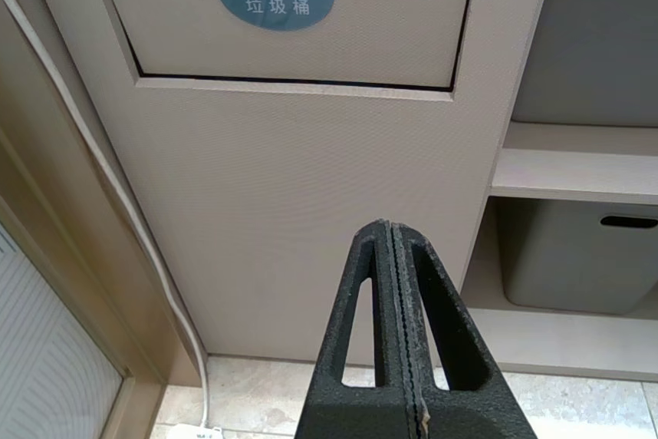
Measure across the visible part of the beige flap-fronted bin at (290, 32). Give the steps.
Real span ≈ 30.3 cm
Endpoints: (126, 32), (460, 32)
Span in the image = 460 − 126 = 334 px
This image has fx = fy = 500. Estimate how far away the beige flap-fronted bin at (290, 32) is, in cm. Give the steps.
Depth = focal length × real span / span in the image = 500 × 30.3 / 334 = 45.4 cm
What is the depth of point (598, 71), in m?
0.56
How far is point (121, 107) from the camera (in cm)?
50.6
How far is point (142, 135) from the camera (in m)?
0.53
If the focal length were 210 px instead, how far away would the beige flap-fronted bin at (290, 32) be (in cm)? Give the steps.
Depth = focal length × real span / span in the image = 210 × 30.3 / 334 = 19.1 cm
